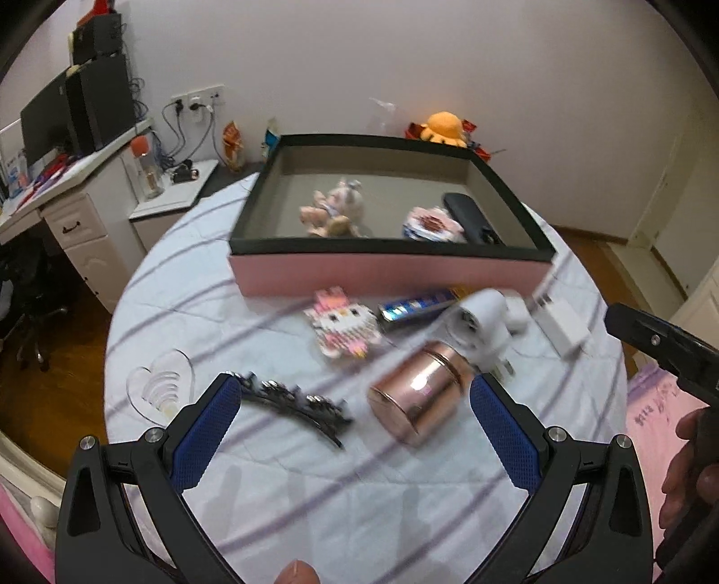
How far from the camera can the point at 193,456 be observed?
64mm

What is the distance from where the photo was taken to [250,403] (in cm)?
16.5

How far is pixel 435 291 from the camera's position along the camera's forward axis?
221mm

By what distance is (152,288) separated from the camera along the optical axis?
219 mm

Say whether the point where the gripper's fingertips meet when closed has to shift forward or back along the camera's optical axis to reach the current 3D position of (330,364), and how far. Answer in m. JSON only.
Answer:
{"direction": "forward", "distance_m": 0.060}

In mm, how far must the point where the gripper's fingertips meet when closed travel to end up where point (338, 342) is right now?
54

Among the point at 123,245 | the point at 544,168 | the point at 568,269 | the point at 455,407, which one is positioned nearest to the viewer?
the point at 455,407

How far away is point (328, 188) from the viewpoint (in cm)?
33.5

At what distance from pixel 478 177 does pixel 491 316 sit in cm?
26.1

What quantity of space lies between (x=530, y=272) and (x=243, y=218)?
10.12 inches

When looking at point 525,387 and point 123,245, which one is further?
point 123,245

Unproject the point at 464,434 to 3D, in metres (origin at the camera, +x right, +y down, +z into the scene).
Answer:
(0.075, 0.093, 0.160)

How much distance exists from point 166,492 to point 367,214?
301mm

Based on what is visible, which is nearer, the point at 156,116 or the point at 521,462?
the point at 521,462

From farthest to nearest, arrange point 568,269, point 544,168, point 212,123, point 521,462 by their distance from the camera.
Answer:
point 544,168 → point 212,123 → point 568,269 → point 521,462

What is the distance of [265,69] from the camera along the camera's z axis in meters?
0.775

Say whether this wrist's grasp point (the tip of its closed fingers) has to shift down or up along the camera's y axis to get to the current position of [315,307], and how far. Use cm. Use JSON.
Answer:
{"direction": "up", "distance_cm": 2.6}

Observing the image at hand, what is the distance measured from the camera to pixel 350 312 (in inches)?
7.63

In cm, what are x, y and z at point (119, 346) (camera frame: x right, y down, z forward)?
(-20.6, 4.4, 17.7)

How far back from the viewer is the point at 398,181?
14.11 inches

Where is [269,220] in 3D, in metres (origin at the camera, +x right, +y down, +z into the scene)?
(-0.092, -0.082, 0.286)

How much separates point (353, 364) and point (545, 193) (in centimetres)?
183.0

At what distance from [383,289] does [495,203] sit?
0.668 feet

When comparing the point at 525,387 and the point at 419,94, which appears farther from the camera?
the point at 419,94

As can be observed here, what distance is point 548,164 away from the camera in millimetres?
1196

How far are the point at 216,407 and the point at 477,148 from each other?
127.0cm

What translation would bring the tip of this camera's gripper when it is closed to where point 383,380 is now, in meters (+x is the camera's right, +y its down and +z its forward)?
(0.018, 0.014, 0.023)
